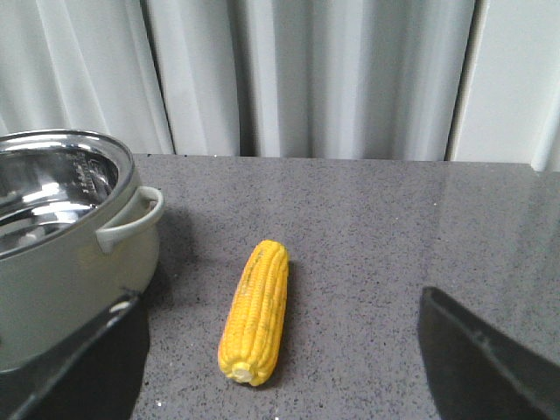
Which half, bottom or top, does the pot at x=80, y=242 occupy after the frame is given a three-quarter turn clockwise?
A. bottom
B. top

A

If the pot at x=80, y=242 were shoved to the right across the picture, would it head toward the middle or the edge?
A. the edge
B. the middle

B

